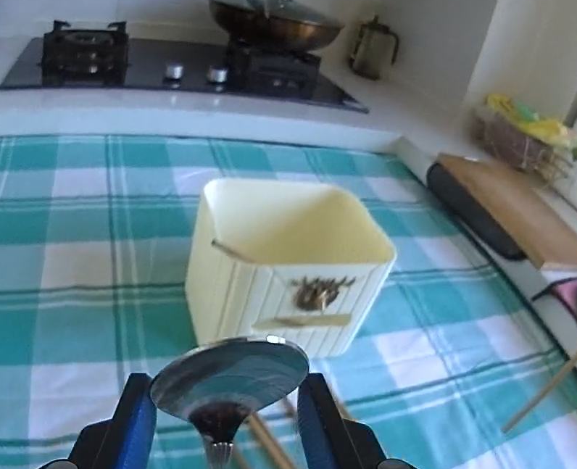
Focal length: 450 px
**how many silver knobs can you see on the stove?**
two

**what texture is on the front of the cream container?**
It has vertical grooves, like paneling.

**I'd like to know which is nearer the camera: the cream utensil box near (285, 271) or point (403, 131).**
The cream utensil box near (285, 271).

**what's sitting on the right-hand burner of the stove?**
A dark pan with a lid is on the right burner.

